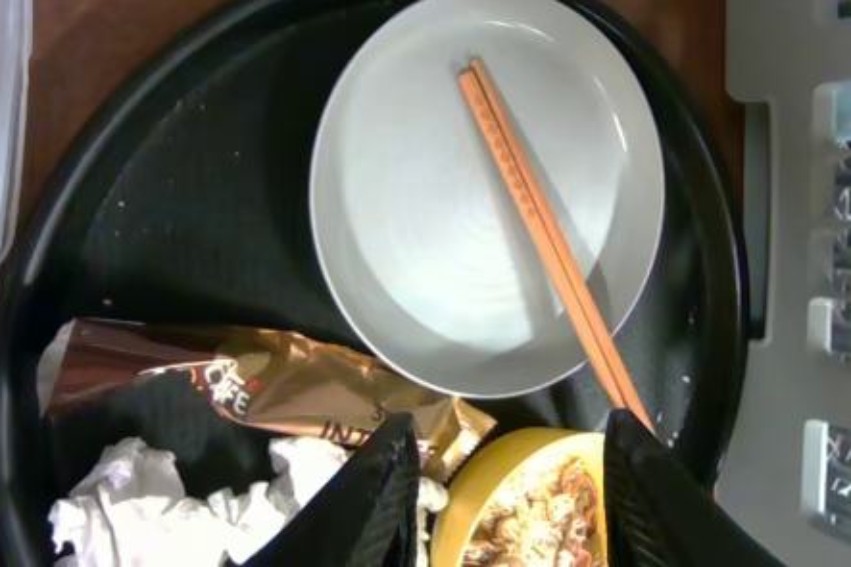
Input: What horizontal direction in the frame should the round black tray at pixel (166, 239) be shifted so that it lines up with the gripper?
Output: right
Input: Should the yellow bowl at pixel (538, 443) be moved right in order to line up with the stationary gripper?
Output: no
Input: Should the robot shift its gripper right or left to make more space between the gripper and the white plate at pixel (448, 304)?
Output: right
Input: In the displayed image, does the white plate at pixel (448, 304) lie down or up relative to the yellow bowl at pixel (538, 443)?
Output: up
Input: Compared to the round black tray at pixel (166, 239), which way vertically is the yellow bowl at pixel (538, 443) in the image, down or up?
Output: down
